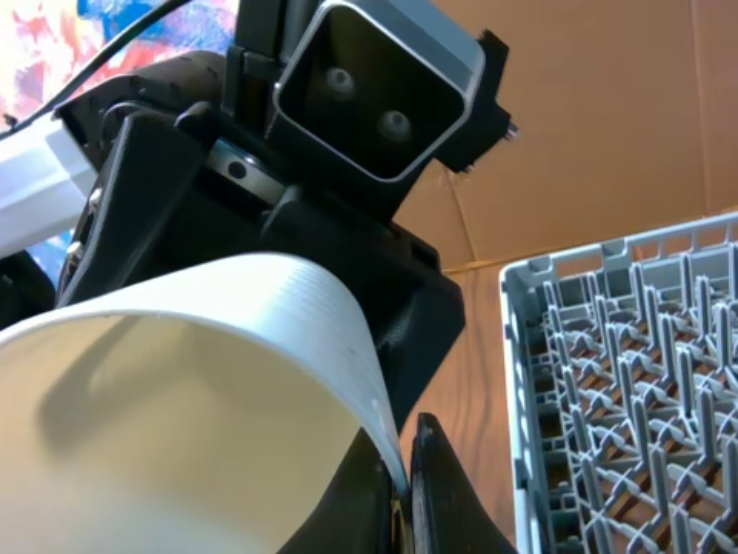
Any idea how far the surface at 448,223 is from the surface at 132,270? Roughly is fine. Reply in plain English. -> It comes to 78cm.
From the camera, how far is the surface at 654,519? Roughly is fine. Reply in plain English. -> The camera is 40cm from the surface at 654,519.
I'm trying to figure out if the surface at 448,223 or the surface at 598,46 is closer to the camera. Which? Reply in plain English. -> The surface at 598,46 is the nearer one.
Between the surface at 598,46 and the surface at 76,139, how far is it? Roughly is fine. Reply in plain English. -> Estimated: 69cm.
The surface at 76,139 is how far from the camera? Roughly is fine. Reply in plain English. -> The surface at 76,139 sits about 24cm away.
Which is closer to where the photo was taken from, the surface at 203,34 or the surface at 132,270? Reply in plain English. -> It's the surface at 132,270.
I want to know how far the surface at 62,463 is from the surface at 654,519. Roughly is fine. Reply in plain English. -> About 45cm.
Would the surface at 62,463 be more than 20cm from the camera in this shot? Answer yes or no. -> No.
